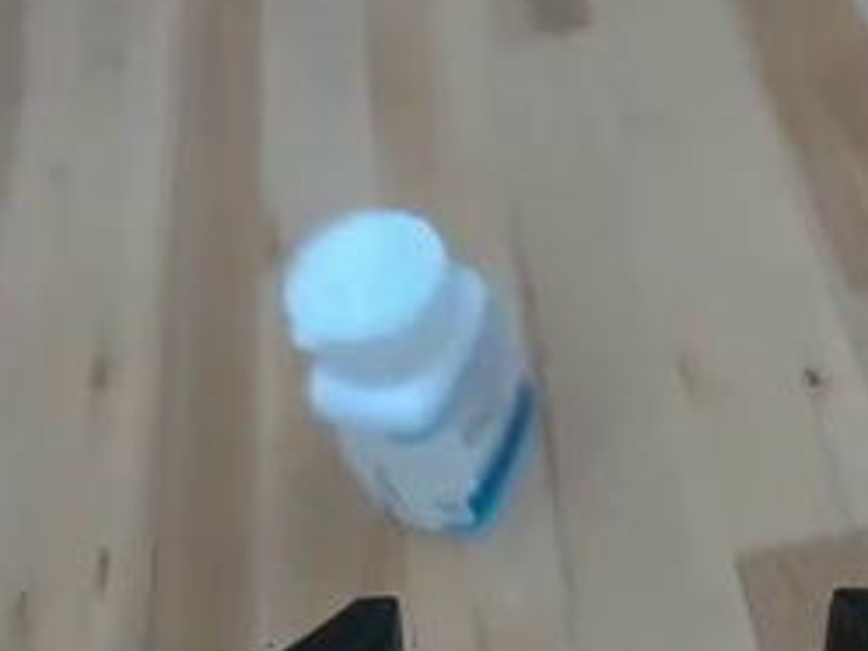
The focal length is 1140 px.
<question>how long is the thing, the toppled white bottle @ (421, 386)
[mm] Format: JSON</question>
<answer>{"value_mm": 86}</answer>
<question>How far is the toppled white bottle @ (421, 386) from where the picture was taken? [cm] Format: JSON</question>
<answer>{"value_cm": 26.7}</answer>
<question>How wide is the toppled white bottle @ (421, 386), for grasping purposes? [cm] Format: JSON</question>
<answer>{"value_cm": 5.2}</answer>
